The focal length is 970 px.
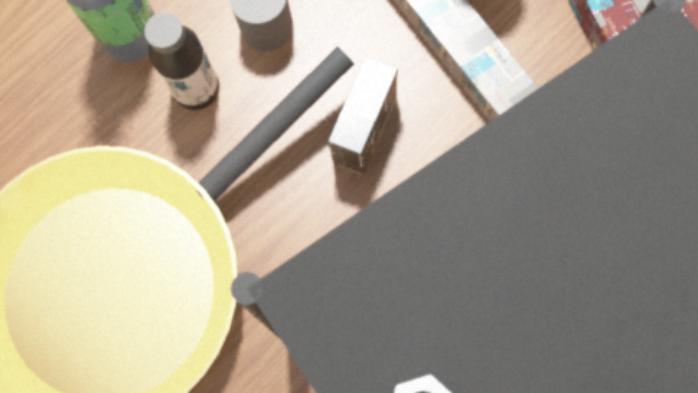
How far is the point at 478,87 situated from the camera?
838 millimetres

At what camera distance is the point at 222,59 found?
894 mm

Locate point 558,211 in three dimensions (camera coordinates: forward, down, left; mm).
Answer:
(542, 8, -116)

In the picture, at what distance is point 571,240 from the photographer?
537 mm

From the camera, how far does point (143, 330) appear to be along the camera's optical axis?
2.732ft

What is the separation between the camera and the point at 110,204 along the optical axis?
2.825ft

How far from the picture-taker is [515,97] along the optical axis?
83.4cm

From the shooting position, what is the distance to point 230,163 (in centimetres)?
81.6

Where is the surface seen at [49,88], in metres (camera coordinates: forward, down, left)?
(0.895, -0.100, 0.279)

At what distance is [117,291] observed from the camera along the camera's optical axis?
0.842 metres

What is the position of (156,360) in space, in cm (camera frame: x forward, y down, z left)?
(82.6, 14.0, 16.5)

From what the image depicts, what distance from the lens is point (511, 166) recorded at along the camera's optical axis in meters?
0.549
